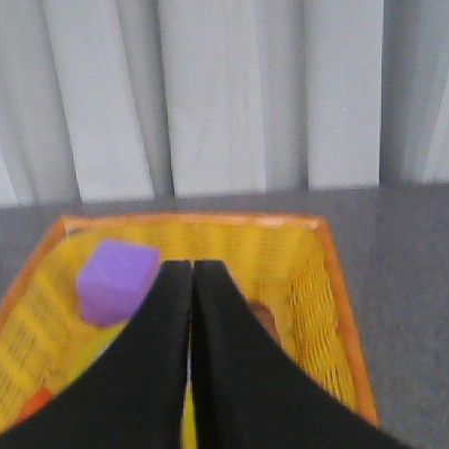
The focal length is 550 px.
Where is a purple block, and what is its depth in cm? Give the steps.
Location: (114, 280)
Edge pixels: (91, 322), (133, 244)
Apparent size = sqrt((133 - 91)^2 + (322 - 244)^2) = 89 px
Real size ≈ 8.3 cm
Distance from the camera = focal length * real size / apparent size = 550 * 8.3 / 89 = 51.3 cm
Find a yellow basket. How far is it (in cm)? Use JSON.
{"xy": [279, 257], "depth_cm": 58.0}
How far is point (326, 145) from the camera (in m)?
0.727
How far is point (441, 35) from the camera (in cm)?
65.0
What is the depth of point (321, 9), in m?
0.639
